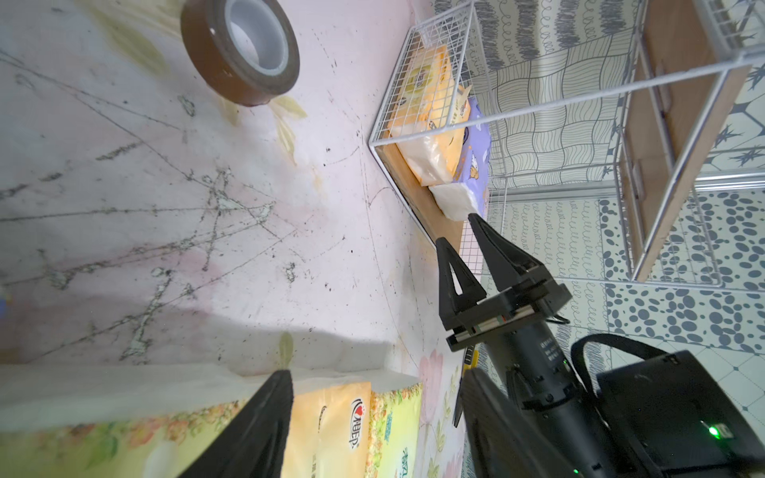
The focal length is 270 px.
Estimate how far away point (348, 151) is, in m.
0.25
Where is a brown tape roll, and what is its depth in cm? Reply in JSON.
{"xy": [219, 35], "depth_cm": 13.0}
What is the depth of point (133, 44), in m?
0.12
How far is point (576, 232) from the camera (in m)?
0.70
